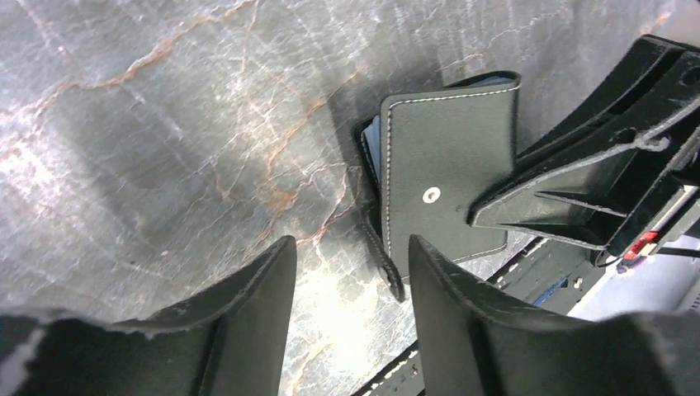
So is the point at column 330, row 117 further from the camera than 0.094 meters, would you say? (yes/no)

yes

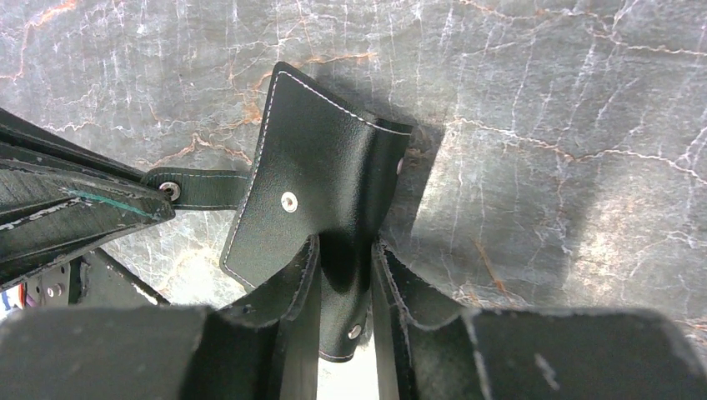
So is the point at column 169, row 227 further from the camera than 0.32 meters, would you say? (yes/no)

no

